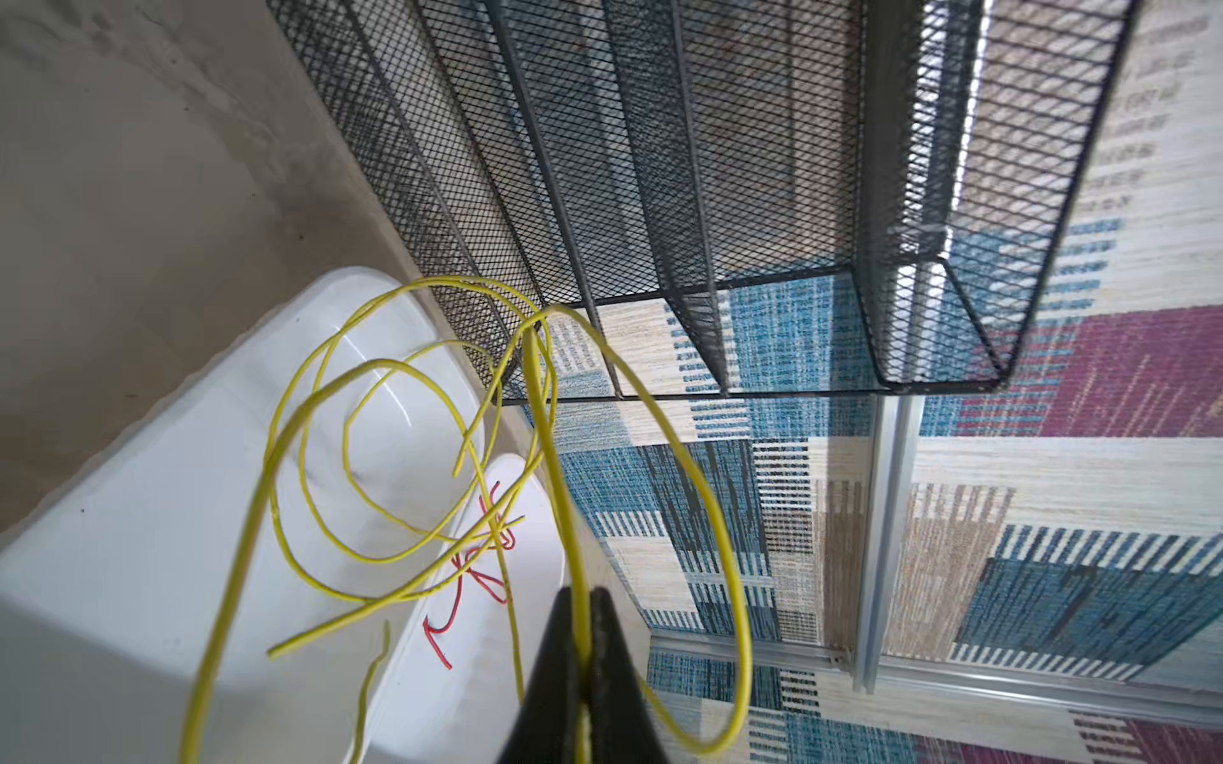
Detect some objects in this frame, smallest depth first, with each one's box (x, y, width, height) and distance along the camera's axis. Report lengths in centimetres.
- white plastic tray: [0, 269, 478, 495], 18.0 cm
- white plastic tray: [364, 455, 201, 309], 33.0 cm

